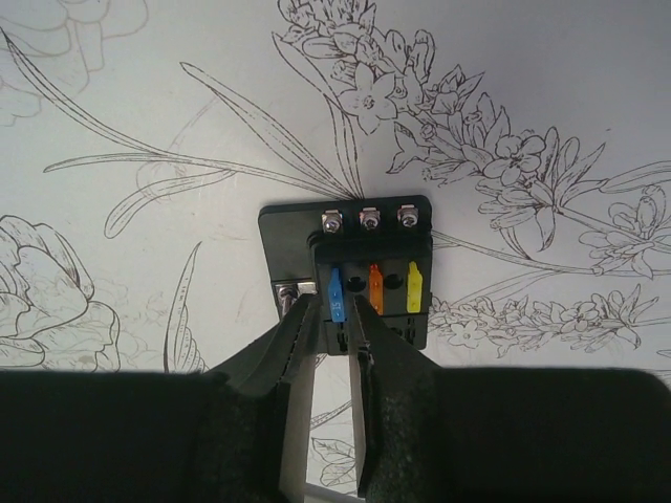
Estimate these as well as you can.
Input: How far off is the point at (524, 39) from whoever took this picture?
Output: The camera is 13cm from the point at (524, 39).
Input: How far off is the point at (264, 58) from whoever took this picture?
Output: The camera is 14cm from the point at (264, 58).
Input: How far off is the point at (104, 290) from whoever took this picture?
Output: The camera is 19cm from the point at (104, 290).
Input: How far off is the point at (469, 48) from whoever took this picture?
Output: The camera is 14cm from the point at (469, 48).
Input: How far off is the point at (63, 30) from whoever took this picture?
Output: The camera is 13cm from the point at (63, 30).
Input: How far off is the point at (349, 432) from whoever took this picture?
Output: The camera is 27cm from the point at (349, 432).
